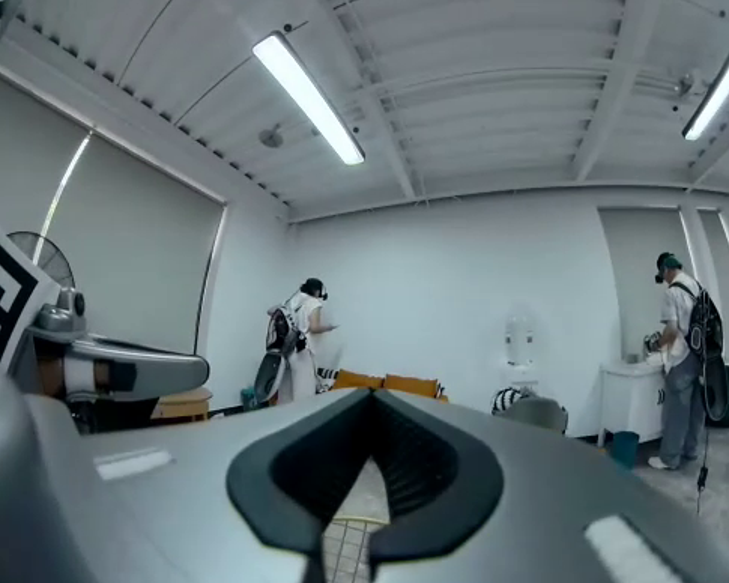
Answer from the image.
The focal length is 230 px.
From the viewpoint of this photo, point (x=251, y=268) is two hundred seventy-eight centimetres away.
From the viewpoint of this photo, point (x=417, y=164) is two hundred eighteen centimetres away.
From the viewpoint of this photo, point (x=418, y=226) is two hundred fifty-four centimetres away.
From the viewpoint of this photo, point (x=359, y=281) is two hundred seventy-two centimetres away.
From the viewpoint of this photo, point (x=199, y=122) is one hundred sixty-one centimetres away.
